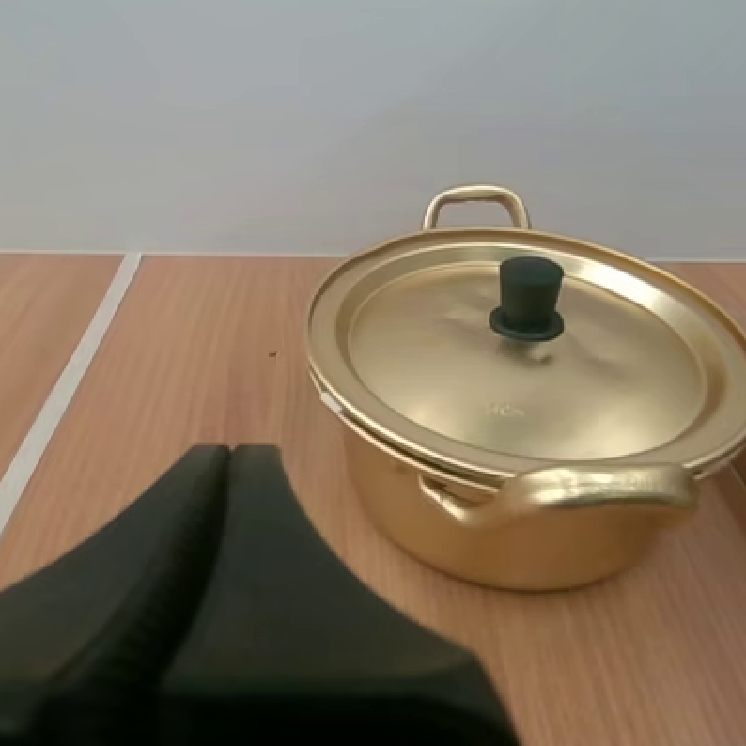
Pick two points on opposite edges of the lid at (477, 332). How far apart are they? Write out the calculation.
True size ≈ 16.6 cm
Endpoints: (342, 263), (723, 458)
Apparent size = √((723 - 342)² + (458 - 263)²) = 428 px
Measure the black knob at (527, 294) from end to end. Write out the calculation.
True size ≈ 3.2 cm
Endpoints: (527, 256), (527, 341)
Apparent size = 341 - 256 = 85 px
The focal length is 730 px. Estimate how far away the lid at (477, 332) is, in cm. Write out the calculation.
Depth = focal length · true size / apparent size = 730 · 16.6 / 428 = 28.3 cm
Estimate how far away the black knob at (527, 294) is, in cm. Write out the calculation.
Depth = focal length · true size / apparent size = 730 · 3.2 / 85 = 27.5 cm
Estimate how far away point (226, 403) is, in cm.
36.1
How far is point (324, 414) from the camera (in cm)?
35.3
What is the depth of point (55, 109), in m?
0.456
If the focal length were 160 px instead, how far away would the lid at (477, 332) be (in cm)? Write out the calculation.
Depth = focal length · true size / apparent size = 160 · 16.6 / 428 = 6.2 cm
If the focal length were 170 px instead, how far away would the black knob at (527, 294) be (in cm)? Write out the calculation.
Depth = focal length · true size / apparent size = 170 · 3.2 / 85 = 6.4 cm
